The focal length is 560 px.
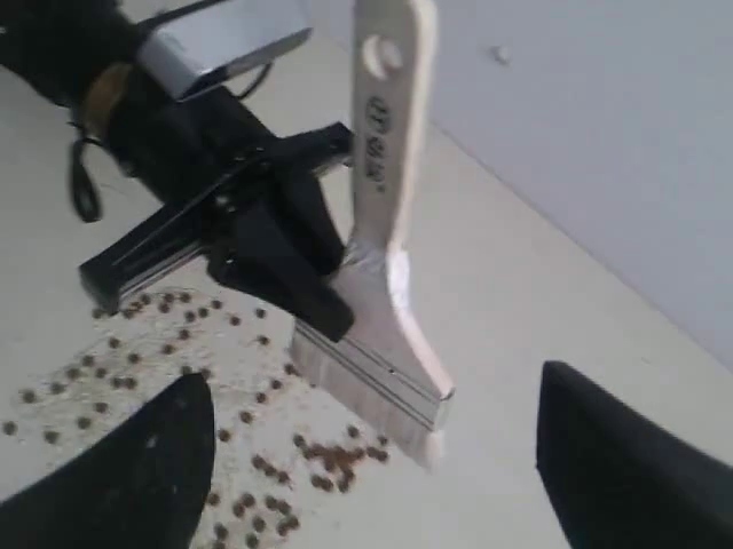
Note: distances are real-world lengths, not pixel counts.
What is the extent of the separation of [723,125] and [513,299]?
0.222 m

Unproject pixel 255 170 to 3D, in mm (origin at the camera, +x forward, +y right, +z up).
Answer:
(224, -43, 32)

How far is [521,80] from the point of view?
0.552 m

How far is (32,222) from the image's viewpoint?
503 millimetres

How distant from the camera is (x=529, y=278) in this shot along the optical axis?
563 millimetres

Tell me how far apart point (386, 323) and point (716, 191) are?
383 millimetres

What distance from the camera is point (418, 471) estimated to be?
433 mm

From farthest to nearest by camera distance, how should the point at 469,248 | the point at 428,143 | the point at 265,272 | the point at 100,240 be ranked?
the point at 428,143 > the point at 469,248 > the point at 100,240 > the point at 265,272

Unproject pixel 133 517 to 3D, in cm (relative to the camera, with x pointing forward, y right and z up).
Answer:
(8.2, -3.3, -3.8)

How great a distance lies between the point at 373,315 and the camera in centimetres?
21.1

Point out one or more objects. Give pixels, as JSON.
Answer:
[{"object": "brush", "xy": [384, 172]}]

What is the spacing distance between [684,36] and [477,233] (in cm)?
24.8

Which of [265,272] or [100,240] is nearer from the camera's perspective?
[265,272]

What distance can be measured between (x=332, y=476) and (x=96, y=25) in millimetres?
329

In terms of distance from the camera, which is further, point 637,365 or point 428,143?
point 428,143

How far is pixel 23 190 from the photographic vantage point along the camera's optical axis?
520 millimetres

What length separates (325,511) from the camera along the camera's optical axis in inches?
15.91

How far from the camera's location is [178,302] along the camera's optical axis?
481mm
